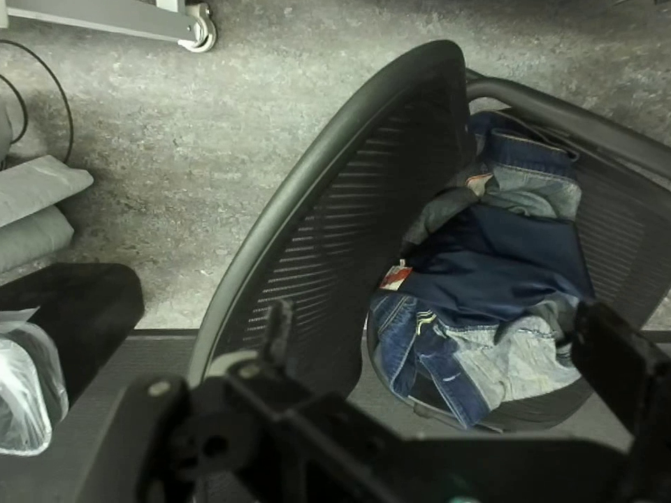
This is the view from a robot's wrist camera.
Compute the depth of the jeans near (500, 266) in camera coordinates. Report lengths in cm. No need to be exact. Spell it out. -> Sixty-four centimetres.
